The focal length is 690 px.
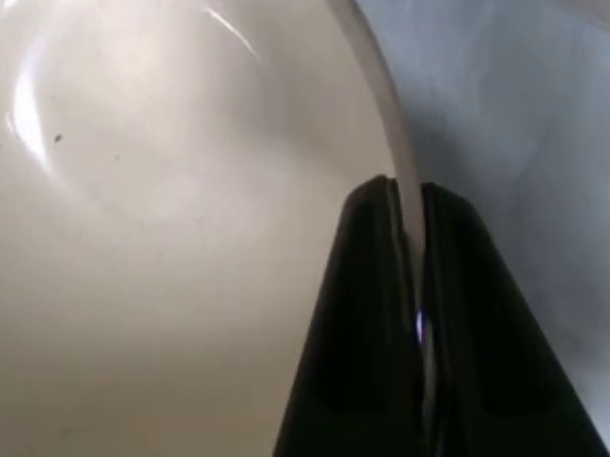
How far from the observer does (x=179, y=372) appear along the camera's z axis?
0.573 ft

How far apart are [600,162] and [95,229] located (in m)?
0.545

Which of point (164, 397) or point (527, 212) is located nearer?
point (164, 397)

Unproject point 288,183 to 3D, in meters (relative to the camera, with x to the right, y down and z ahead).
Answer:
(-0.004, -0.011, 0.167)

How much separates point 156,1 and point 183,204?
0.165ft

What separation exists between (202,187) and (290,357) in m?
0.049

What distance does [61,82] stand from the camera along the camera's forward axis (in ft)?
0.591

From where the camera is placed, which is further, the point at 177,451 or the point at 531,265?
the point at 531,265

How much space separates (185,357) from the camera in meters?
0.176

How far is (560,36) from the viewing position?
618 millimetres

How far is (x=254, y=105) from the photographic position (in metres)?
0.165

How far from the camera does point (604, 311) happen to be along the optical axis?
24.73 inches

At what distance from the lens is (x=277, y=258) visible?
171 millimetres

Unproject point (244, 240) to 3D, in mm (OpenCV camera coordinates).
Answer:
(-15, 3, 176)

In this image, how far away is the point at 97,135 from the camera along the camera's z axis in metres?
0.183

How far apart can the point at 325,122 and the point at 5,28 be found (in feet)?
0.282

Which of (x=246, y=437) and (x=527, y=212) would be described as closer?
(x=246, y=437)

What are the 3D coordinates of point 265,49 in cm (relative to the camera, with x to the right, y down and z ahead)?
(-0.9, -4.1, 15.6)

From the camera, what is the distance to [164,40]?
16.8 centimetres

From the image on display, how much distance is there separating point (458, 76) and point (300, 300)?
530 millimetres

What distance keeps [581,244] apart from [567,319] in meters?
0.074
